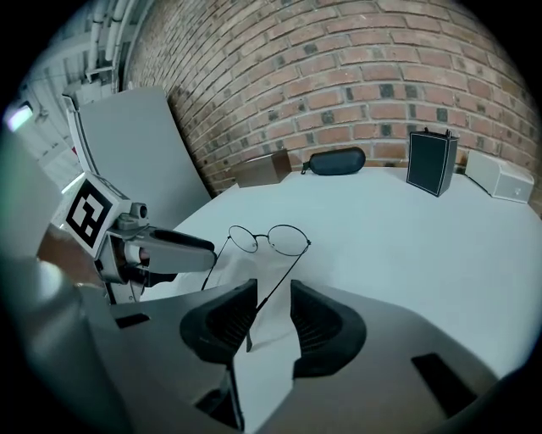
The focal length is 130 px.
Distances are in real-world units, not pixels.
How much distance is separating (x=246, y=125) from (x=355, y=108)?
40.6 centimetres

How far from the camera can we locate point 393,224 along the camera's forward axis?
0.155 metres

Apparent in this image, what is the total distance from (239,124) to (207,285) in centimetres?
59.1

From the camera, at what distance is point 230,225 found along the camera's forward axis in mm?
304

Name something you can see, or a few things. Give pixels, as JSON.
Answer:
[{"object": "glasses", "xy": [269, 239]}]

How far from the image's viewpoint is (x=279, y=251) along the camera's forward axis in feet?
0.636

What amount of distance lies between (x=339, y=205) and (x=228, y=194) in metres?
0.430

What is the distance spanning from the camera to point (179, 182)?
2.038 ft

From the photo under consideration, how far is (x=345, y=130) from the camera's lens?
0.326 metres

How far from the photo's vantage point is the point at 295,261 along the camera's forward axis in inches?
6.71

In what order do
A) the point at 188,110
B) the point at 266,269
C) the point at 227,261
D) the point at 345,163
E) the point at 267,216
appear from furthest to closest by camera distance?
the point at 188,110
the point at 345,163
the point at 267,216
the point at 227,261
the point at 266,269

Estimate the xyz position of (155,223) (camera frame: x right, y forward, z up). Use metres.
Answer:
(-0.614, 0.524, -0.029)

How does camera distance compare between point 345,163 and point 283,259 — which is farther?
point 345,163

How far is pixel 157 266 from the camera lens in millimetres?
104

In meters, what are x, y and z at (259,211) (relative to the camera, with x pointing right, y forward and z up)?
(-0.035, 0.313, 0.015)

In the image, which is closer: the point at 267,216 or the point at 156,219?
the point at 267,216

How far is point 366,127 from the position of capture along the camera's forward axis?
11.32 inches

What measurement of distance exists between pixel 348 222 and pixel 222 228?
0.903ft
